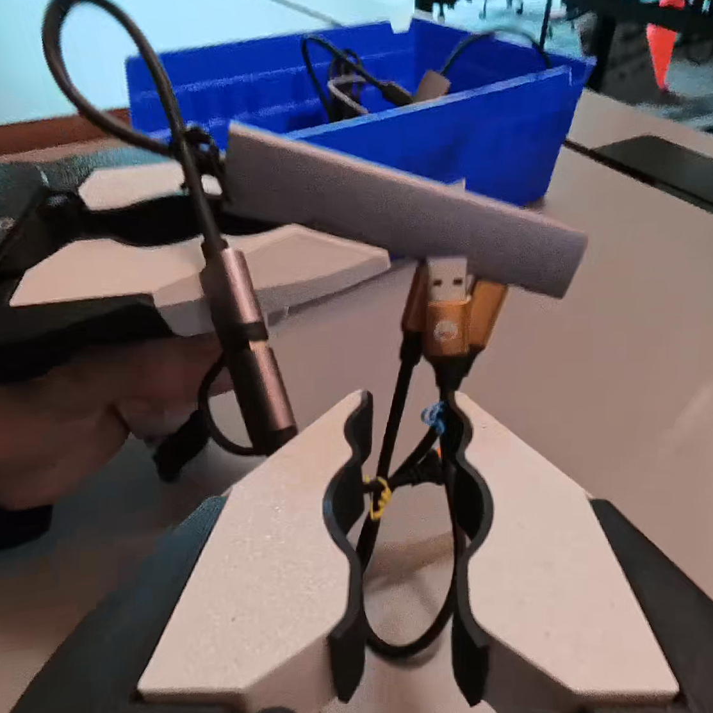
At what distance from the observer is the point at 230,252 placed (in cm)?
13.7

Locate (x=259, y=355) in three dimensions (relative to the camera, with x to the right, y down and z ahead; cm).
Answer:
(-2.3, 0.2, 13.0)

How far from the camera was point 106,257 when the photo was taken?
0.159m

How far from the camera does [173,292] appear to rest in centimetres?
14.5

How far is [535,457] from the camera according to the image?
99 mm

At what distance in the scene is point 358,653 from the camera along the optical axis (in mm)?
71

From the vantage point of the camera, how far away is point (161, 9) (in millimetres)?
1036

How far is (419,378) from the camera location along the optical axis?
30.2cm

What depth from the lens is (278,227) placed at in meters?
0.154

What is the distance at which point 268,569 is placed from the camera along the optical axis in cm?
7.6

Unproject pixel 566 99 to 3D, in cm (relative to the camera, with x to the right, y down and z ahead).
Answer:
(16.4, -19.0, 41.8)

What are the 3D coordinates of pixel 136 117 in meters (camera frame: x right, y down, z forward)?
(-0.162, -0.172, 0.447)
